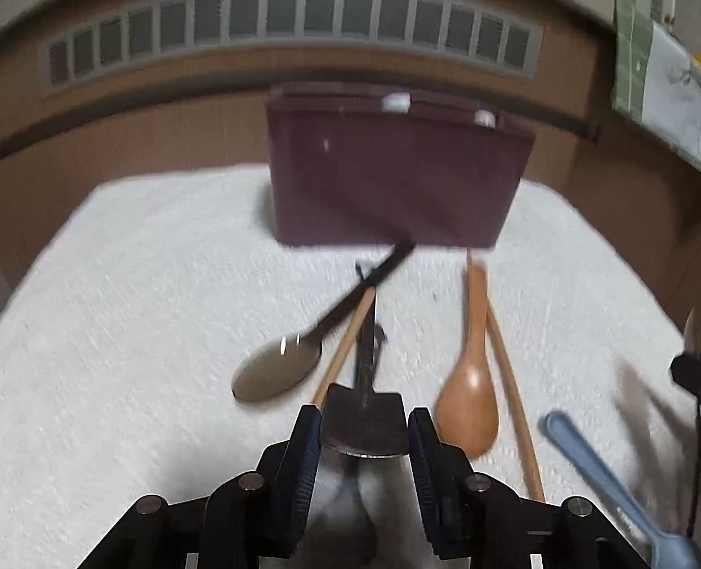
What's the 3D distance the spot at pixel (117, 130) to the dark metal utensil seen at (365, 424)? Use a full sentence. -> Going straight from the spot at pixel (117, 130) to the dark metal utensil seen at (365, 424) covers 404 millimeters.
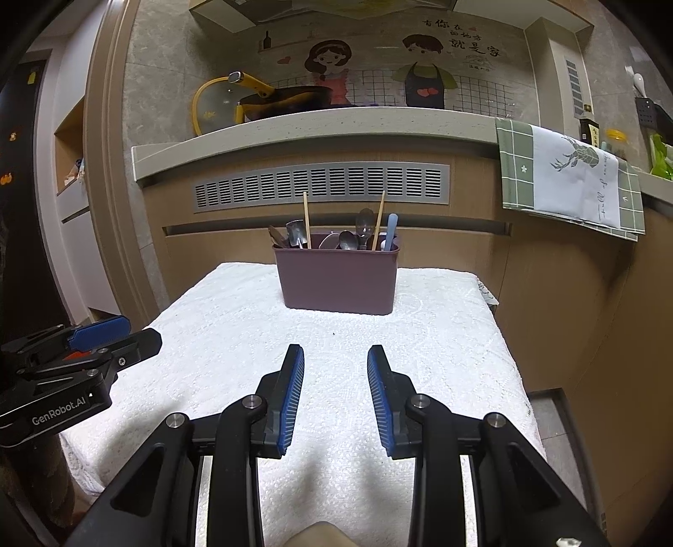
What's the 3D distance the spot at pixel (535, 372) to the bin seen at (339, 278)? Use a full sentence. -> Going straight from the spot at pixel (535, 372) to the bin seen at (339, 278) covers 707 millimeters.
